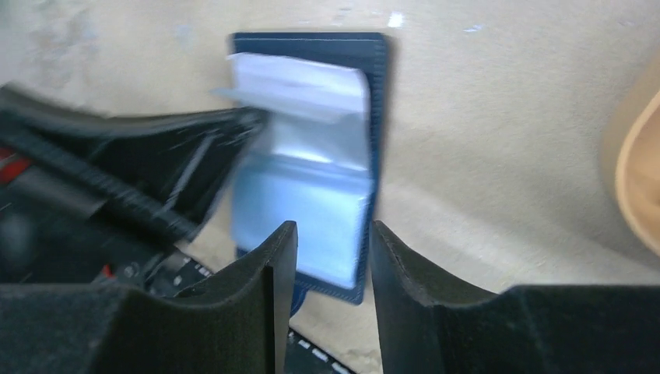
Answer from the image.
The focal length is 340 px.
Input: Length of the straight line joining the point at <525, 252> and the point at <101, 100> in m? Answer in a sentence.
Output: The vector from the point at <525, 252> to the point at <101, 100> has a length of 0.344 m.
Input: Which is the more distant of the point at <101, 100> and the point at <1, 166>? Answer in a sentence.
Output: Checking the point at <101, 100> against the point at <1, 166>, the farther from the camera turns out to be the point at <101, 100>.
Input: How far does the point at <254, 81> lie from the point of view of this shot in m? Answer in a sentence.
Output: In camera coordinates, the point at <254, 81> has a depth of 0.206 m.
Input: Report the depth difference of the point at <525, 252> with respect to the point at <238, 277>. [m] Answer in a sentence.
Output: In this image, the point at <525, 252> is behind the point at <238, 277> by roughly 0.088 m.
